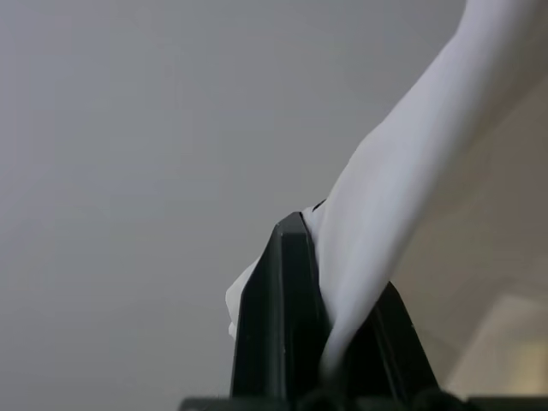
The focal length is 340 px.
**What distance is there between the surface at x=377, y=309 and the surface at x=275, y=237? In inches, please. Number only.**
1.0

**Say the depth of the surface at x=322, y=219. In inches, please. Number only.**
3.1

**What's the camera depth reading for the surface at x=332, y=274? In inches, please. Number only.**
2.6

